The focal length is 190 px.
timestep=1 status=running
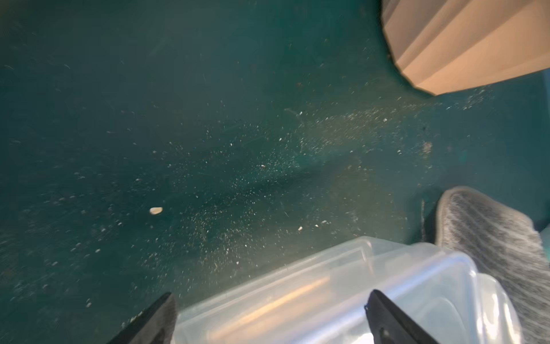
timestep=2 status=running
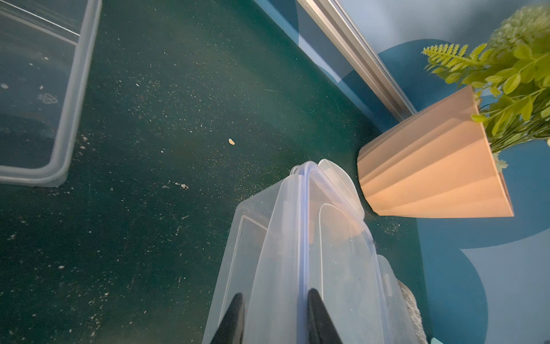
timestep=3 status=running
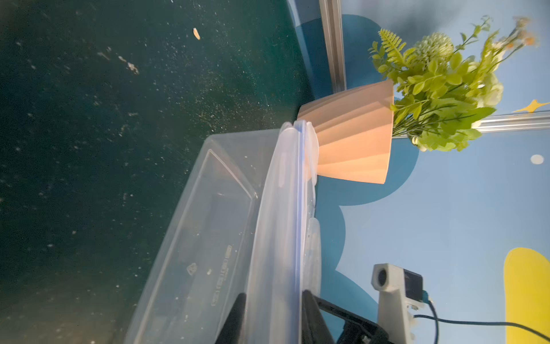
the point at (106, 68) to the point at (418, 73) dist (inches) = 16.2
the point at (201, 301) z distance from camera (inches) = 7.5
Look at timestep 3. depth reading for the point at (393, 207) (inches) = 24.1
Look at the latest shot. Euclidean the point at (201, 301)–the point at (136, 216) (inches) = 4.3
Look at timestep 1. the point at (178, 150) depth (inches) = 6.1
